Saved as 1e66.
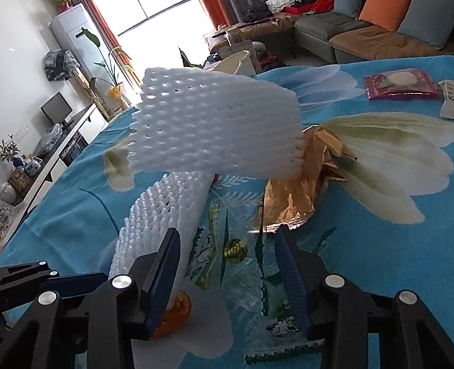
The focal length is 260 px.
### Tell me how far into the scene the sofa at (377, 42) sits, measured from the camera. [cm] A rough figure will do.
99

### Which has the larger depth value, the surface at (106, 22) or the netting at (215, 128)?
surface at (106, 22)

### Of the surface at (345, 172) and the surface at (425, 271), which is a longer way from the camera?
surface at (345, 172)

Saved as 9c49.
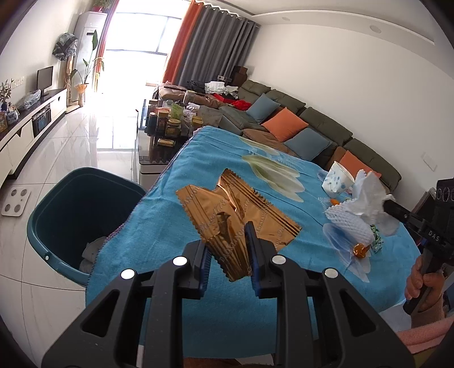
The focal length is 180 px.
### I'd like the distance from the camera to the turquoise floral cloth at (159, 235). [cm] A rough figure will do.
15

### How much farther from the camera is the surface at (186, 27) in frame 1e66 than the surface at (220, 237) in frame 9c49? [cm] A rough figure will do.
329

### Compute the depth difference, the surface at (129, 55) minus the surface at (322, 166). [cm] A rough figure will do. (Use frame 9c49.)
103

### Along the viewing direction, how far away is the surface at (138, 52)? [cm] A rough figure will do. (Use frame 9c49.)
266

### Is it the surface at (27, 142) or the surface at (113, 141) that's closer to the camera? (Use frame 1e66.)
surface at (113, 141)

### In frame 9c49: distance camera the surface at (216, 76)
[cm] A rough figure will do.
302

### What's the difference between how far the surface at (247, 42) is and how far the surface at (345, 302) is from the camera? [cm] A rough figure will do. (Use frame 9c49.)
266

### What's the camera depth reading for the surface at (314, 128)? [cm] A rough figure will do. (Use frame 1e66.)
17

